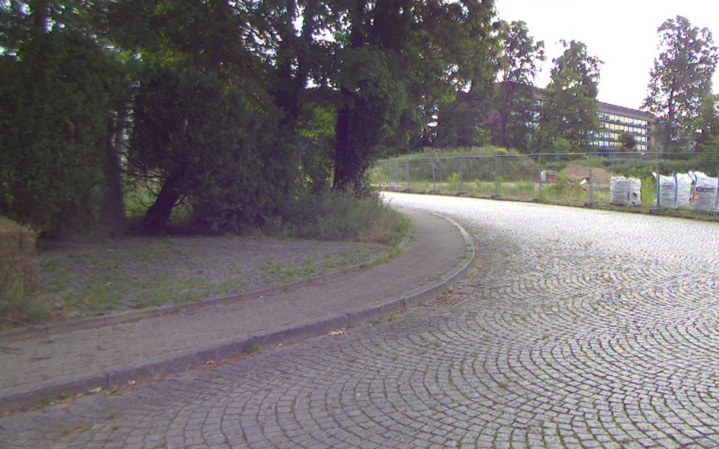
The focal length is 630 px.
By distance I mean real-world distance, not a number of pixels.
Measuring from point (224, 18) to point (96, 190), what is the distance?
398cm

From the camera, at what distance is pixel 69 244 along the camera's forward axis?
426 inches

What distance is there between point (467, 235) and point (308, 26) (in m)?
9.48

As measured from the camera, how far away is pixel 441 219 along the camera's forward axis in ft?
54.8

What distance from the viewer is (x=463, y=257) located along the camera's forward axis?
1029cm

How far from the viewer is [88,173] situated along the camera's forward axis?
407 inches

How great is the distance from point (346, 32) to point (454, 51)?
12.5 feet

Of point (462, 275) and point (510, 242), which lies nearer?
point (462, 275)

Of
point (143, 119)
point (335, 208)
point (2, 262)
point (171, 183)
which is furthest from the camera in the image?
point (335, 208)

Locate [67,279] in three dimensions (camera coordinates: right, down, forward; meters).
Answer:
(-3.45, 0.60, 8.00)

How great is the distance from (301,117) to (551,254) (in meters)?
11.0

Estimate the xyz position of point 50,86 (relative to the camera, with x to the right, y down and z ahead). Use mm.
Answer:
(-4510, -1977, 9657)

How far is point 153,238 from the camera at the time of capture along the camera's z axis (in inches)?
449

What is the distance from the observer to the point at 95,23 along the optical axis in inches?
434

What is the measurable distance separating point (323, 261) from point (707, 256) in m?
6.49

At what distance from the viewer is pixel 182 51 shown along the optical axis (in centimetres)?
1385

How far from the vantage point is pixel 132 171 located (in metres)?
13.5

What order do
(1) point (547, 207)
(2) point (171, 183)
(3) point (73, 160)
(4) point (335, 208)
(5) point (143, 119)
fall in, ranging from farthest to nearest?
(1) point (547, 207) > (4) point (335, 208) > (5) point (143, 119) > (2) point (171, 183) > (3) point (73, 160)

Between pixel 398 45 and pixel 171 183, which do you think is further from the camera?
pixel 398 45

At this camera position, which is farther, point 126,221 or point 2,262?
point 126,221

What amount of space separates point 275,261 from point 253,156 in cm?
454

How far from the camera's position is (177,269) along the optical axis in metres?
8.59

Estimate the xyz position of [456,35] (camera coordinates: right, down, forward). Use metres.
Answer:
(2.91, -5.46, 18.24)
